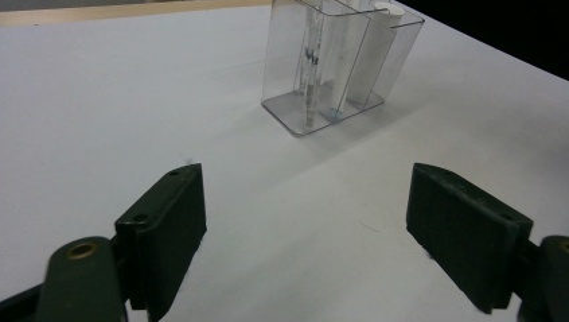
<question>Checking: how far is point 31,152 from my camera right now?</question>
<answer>19.7 cm.</answer>
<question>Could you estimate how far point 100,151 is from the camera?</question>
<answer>20.7 cm.</answer>
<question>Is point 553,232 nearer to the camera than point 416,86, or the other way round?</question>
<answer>Point 553,232.</answer>
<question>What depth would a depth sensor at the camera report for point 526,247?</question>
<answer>6.5 cm.</answer>
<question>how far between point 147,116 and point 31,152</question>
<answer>8.0 cm.</answer>
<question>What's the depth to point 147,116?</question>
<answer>24.1 cm.</answer>
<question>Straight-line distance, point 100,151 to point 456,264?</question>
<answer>22.3 cm.</answer>
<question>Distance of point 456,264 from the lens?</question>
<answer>7.8 cm.</answer>
